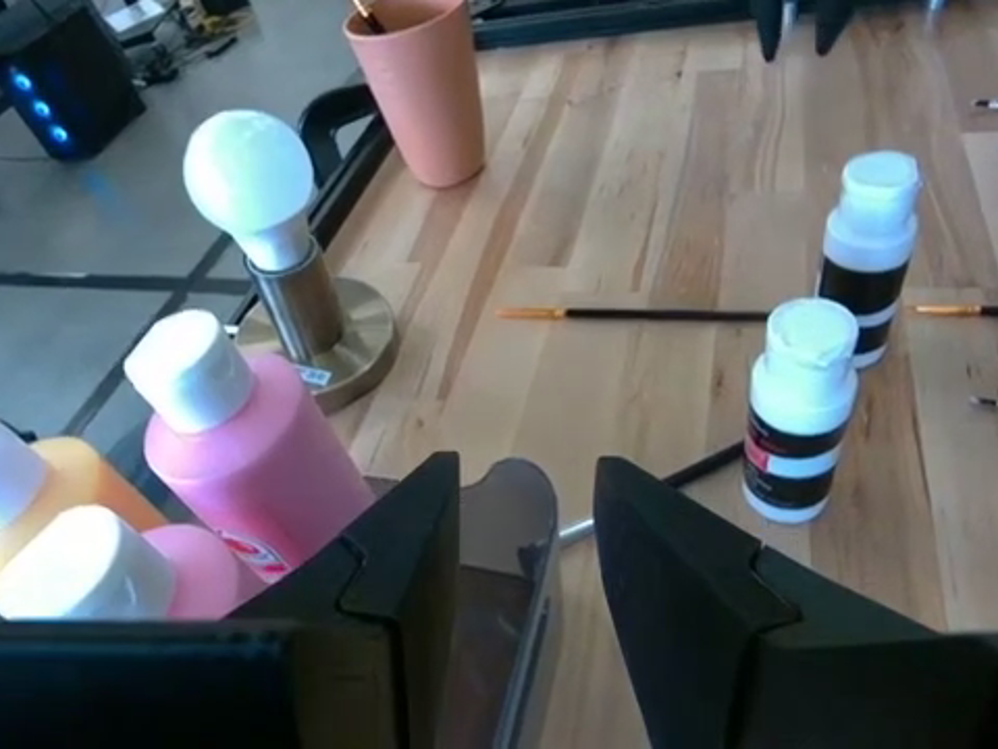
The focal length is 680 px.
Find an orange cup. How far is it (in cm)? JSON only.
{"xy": [416, 59], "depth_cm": 43.1}
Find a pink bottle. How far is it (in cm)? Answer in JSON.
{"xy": [246, 450], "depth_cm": 18.2}
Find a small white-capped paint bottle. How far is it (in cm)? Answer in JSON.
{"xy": [805, 377], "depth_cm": 21.6}
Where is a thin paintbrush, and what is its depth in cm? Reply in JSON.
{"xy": [514, 313], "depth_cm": 40.0}
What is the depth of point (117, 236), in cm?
246.3
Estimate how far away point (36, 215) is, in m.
2.767
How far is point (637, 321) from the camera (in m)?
0.373
